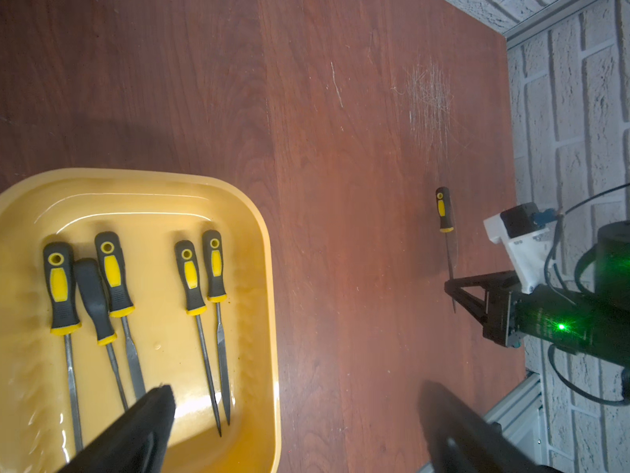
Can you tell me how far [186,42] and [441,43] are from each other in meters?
0.428

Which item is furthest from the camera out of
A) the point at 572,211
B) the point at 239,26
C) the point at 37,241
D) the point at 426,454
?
the point at 572,211

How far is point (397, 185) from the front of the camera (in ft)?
1.299

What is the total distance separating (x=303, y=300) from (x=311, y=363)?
71mm

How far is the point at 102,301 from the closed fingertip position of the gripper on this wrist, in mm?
180

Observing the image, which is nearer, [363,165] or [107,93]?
[107,93]

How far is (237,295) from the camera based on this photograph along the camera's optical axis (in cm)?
25.5

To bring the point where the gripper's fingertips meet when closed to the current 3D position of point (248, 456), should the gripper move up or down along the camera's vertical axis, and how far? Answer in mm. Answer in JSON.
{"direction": "down", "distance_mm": 125}

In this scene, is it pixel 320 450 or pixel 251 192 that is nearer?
pixel 251 192

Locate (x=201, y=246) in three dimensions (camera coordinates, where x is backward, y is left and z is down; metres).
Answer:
(-0.242, 0.108, 0.009)

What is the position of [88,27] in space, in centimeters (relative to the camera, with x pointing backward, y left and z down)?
(-20.3, 18.2, -15.6)

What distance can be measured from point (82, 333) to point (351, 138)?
13.15 inches

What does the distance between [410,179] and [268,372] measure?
1.068 feet

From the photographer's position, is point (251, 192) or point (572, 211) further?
point (572, 211)

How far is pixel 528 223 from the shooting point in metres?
0.300

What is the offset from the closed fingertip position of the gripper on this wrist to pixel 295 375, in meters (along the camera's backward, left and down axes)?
(-0.201, 0.017, 0.095)

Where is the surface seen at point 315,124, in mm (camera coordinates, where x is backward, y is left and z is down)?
(-321, 1, -125)

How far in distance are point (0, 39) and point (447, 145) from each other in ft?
1.764

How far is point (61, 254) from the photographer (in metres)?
0.177

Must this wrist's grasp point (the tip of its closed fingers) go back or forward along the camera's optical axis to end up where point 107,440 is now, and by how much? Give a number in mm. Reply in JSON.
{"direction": "back", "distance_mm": 31}

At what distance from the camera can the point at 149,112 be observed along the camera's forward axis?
224 millimetres

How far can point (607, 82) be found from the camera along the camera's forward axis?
0.531 m

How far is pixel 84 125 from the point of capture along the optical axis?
0.653 ft

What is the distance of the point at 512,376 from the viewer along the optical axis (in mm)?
587

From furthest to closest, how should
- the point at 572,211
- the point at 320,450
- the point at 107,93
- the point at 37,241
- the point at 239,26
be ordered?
the point at 572,211, the point at 320,450, the point at 239,26, the point at 107,93, the point at 37,241

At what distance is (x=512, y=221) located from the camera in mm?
312

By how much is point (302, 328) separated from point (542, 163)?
65.3 cm
